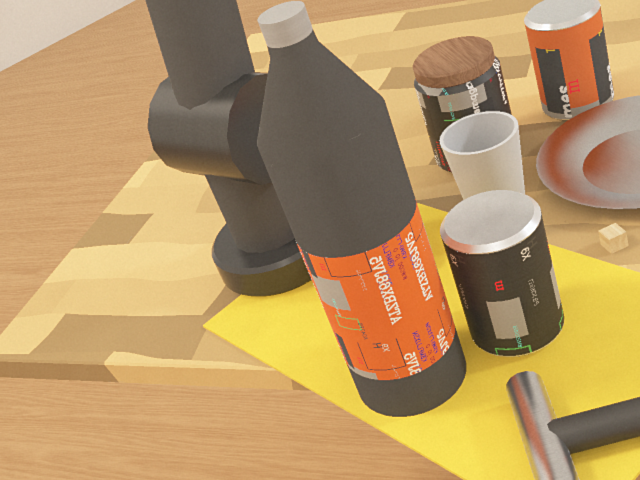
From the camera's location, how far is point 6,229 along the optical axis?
8.532ft

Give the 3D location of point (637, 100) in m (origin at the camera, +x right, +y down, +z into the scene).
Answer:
(0.314, -0.138, 0.921)

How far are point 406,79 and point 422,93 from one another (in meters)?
0.262

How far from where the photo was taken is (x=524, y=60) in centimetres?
109.9

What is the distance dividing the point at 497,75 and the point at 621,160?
0.141 metres

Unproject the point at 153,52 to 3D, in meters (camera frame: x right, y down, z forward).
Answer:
(-0.606, -0.682, 3.390)

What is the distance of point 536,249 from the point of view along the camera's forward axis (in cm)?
66.2

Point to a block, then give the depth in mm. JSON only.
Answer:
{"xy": [613, 238], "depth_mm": 768}

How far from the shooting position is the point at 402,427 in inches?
27.17

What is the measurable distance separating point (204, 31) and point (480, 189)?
0.268 meters

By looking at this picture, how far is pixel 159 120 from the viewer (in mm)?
826

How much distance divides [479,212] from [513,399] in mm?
137

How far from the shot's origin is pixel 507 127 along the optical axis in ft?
2.672

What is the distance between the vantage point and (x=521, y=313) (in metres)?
0.682

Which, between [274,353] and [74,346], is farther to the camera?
[74,346]

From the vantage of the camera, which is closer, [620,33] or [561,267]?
[561,267]

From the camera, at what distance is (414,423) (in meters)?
0.690

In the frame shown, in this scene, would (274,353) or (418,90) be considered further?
(418,90)
